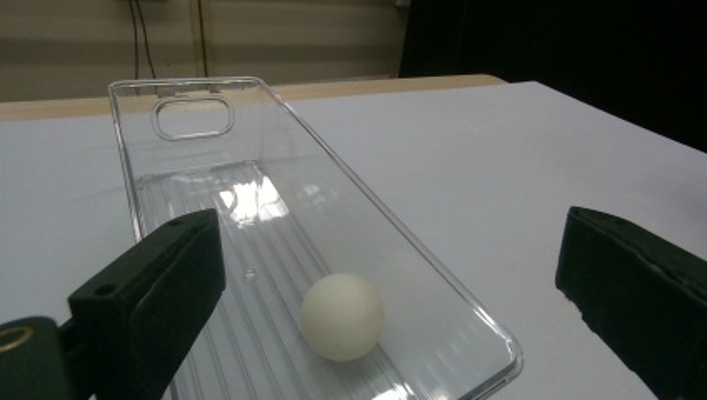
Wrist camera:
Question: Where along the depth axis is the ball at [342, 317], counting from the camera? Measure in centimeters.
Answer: 16.4 centimeters

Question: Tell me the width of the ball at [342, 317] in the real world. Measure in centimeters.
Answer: 4.0 centimeters

